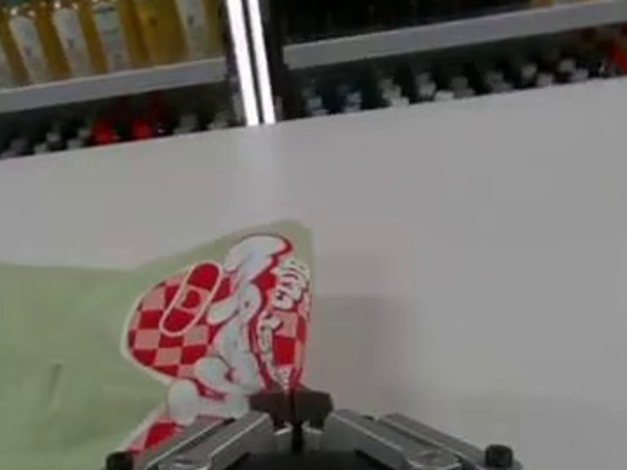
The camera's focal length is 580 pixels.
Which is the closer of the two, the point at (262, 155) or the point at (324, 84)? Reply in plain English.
Looks like the point at (262, 155).

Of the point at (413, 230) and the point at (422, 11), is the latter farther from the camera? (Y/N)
Y

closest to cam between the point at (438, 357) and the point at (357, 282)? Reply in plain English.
Should be the point at (438, 357).

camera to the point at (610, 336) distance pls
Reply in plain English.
Around 276mm.

